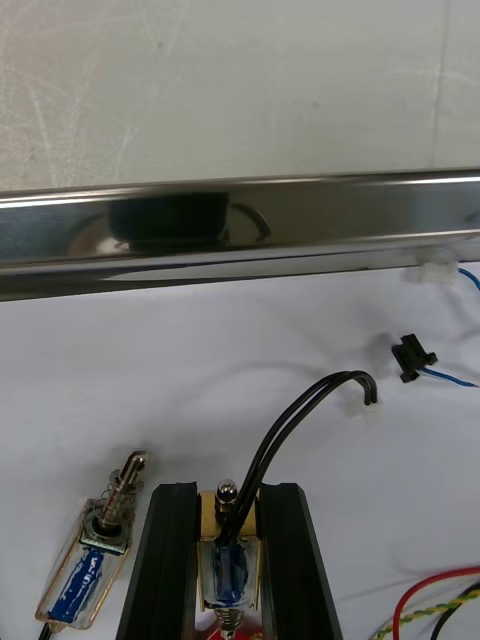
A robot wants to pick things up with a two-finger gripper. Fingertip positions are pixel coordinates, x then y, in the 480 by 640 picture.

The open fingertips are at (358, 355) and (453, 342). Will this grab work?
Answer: Yes

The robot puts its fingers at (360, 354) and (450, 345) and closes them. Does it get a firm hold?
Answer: Yes

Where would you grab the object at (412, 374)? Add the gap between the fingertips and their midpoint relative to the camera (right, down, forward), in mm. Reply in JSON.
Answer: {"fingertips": [[360, 361], [451, 347]], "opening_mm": 29, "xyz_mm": [51, 13, 114]}

